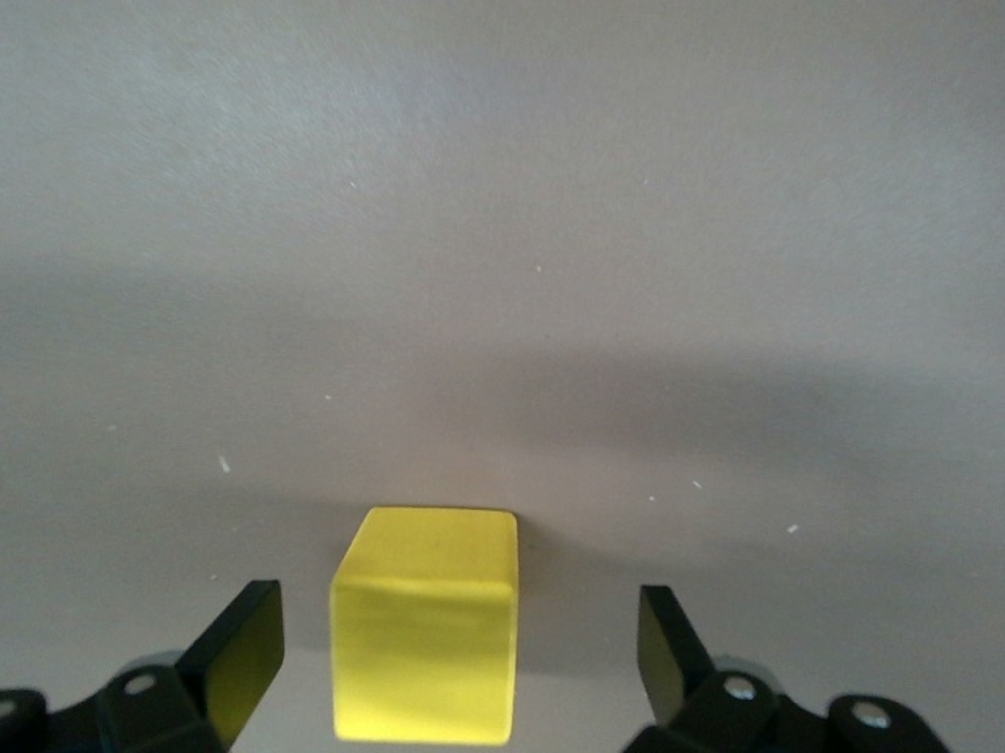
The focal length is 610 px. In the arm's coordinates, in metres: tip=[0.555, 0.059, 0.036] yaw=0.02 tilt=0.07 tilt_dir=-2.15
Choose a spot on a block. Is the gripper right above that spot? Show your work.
Block: at (423, 643)
Where the gripper would land: (466, 599)
Error right in the image ~ -0.011 m
Error up in the image ~ -0.011 m
Image right, in the arm's axes = (cos(yaw), sin(yaw)) = (cos(0.02), sin(0.02)) = (1.000, 0.020)
Image up, in the arm's axes = (-sin(yaw), cos(yaw)) = (-0.020, 1.000)
Move = error right * image right + error up * image up = -0.011 * (1.000, 0.020) + (-0.011) * (-0.020, 1.000) = (-0.011, -0.011) m
New position = tip + move = (0.555, 0.059) + (-0.011, -0.011) = (0.544, 0.048) m
Distance to move = sqrt((-0.011)**2 + (-0.011)**2) = 0.016 m
Lined up (within 0.02 m)? 0.016 < 0.02, so yes
